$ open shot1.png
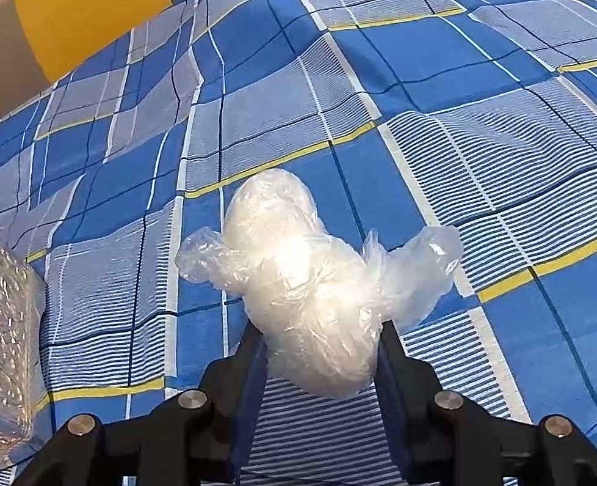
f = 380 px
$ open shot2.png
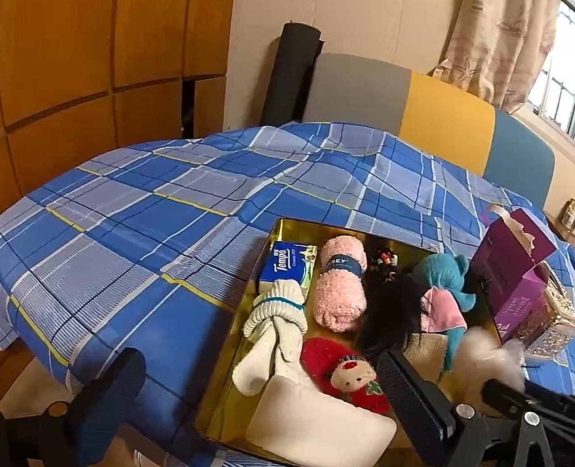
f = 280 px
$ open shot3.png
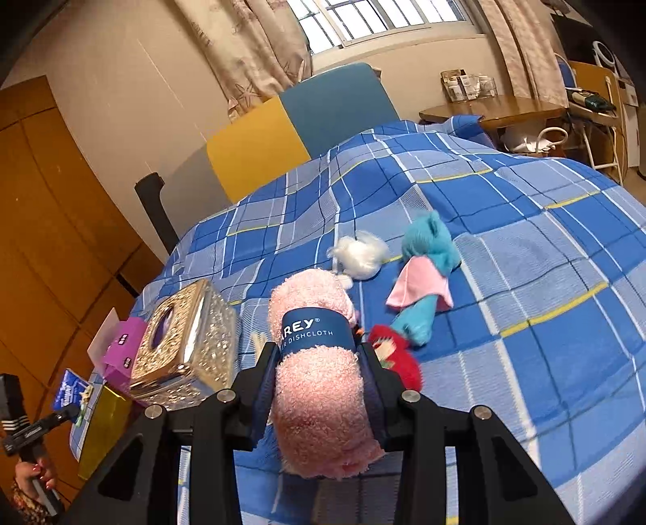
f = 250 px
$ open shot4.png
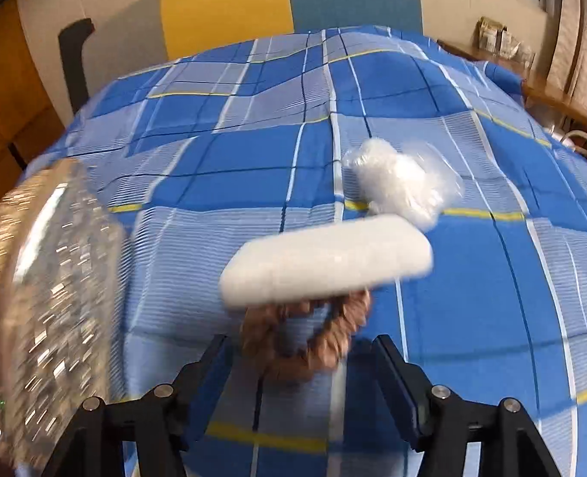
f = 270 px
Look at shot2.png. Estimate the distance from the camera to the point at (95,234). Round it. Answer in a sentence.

The point at (95,234) appears at a camera distance of 14 inches.

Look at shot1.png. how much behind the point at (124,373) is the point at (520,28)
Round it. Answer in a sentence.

The front-to-back separation from the point at (124,373) back to the point at (520,28) is 3 inches.

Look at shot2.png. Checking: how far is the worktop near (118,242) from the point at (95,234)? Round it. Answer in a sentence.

Taking depth into account, the worktop near (118,242) and the point at (95,234) are 2 inches apart.

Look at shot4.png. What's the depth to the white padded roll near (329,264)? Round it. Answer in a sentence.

The white padded roll near (329,264) appears at a camera distance of 4 inches.

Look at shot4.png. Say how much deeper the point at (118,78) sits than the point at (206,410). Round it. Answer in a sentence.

The point at (118,78) is more remote from the camera than the point at (206,410) by 16 inches.

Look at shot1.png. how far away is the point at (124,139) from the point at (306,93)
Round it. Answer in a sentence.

The estimated distance from the point at (124,139) to the point at (306,93) is 12 inches.

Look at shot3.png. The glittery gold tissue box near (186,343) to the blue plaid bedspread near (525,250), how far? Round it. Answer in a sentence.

The Euclidean distance from the glittery gold tissue box near (186,343) to the blue plaid bedspread near (525,250) measures 16 inches.

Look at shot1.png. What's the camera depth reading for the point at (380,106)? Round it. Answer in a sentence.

Looking through the camera, the point at (380,106) is about 11 inches away.

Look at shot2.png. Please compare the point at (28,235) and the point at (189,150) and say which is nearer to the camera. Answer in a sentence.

Of the two, the point at (28,235) and the point at (189,150), the one nearest the camera is the point at (28,235).

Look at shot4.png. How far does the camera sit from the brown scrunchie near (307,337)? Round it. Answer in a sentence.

The camera is separated from the brown scrunchie near (307,337) by 5 inches.

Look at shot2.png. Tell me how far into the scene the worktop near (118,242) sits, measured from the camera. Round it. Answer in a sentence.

Seen from the camera, the worktop near (118,242) lies at a depth of 13 inches.

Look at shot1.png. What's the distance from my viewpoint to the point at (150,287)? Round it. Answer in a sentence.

The z-distance from the camera to the point at (150,287) is 10 inches.

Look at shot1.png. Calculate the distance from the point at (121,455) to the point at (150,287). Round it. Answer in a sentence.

The distance of the point at (121,455) from the point at (150,287) is about 8 inches.

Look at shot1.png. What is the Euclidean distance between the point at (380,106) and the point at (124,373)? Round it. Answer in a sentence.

Measured in 3D, the distance from the point at (380,106) to the point at (124,373) is 11 inches.

